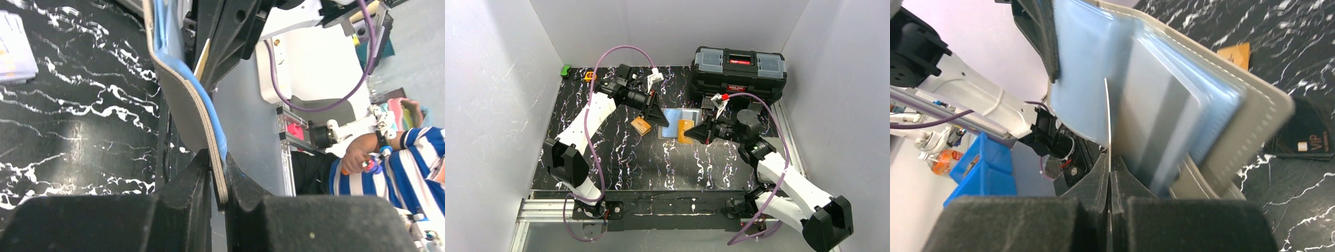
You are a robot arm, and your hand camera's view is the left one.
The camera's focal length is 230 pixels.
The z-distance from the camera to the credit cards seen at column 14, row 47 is 30.6 centimetres.
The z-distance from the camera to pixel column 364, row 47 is 226.9 centimetres.
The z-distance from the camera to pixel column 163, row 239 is 4.6 centimetres.
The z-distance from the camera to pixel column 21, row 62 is 30.8 centimetres.
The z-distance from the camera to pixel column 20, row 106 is 30.6 centimetres.
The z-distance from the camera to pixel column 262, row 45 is 85.2 centimetres.
